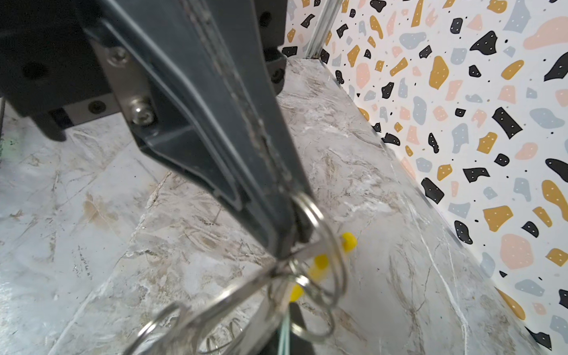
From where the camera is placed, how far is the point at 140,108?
0.088m

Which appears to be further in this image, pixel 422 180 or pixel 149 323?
pixel 422 180

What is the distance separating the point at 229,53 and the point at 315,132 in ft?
1.850

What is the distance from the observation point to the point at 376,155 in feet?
2.114

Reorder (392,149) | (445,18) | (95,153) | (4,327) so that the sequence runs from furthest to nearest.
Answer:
(392,149), (445,18), (95,153), (4,327)

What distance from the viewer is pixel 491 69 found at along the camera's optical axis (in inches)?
19.48

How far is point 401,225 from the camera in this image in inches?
21.15

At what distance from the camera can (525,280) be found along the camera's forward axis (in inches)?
20.09

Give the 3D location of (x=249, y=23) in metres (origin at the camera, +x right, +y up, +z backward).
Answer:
(-0.009, 0.036, -0.065)

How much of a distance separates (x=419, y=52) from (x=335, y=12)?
0.304m

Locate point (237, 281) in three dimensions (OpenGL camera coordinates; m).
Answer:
(-0.063, -0.131, -0.372)

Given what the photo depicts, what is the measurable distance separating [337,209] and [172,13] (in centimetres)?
47.1

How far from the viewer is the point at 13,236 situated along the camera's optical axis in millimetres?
315

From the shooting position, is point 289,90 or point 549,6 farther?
point 289,90

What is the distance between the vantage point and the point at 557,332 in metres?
0.484

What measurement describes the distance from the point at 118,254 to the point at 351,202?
1.274 ft

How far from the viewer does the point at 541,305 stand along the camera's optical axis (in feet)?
1.628
